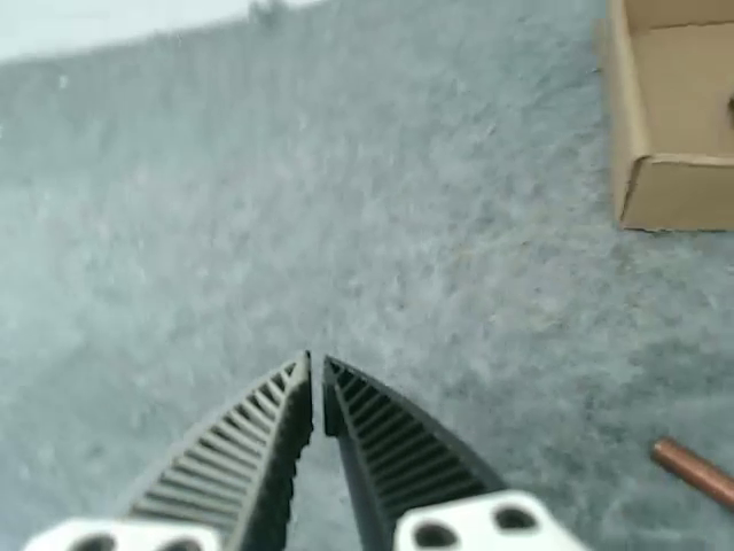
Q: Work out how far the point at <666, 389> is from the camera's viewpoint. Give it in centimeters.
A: 18.6
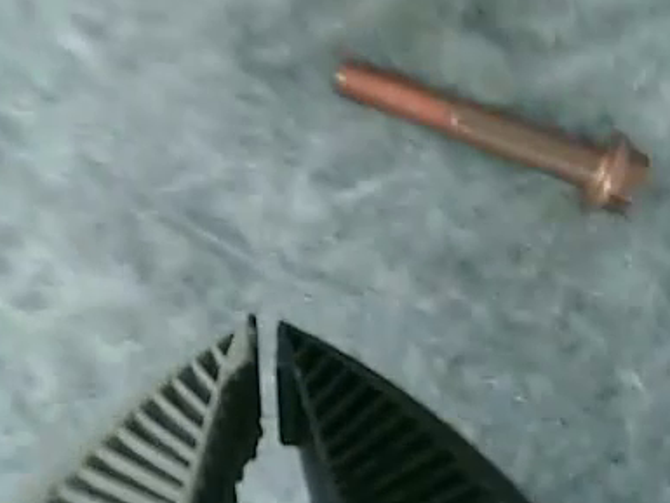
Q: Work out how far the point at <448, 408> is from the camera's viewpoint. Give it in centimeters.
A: 20.5
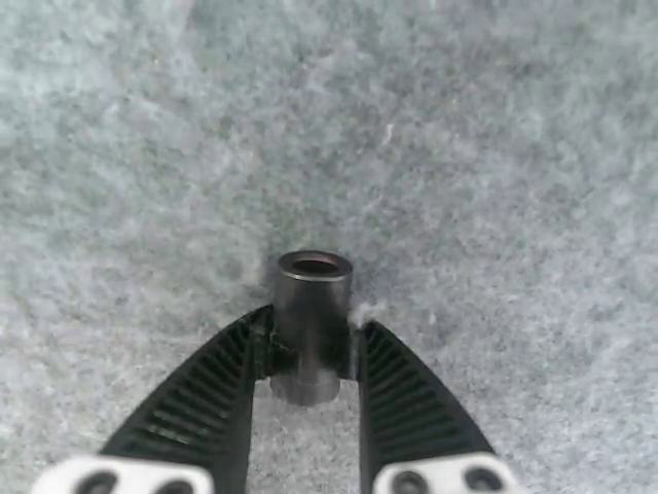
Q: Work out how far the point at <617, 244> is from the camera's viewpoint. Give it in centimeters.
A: 12.4
